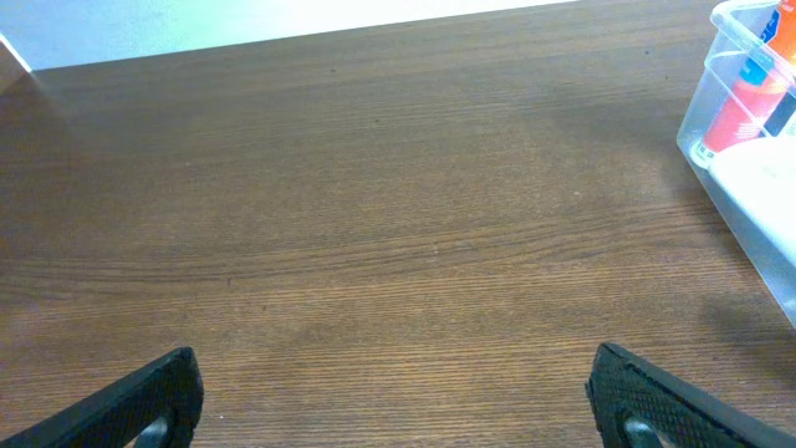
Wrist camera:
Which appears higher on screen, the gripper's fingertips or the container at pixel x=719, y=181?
the container at pixel x=719, y=181
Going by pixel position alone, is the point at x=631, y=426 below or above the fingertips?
below
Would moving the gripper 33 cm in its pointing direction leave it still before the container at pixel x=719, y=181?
no
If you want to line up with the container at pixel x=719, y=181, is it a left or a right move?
right
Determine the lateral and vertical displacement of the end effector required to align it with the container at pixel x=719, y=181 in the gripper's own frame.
21.8 cm right and 2.1 cm down
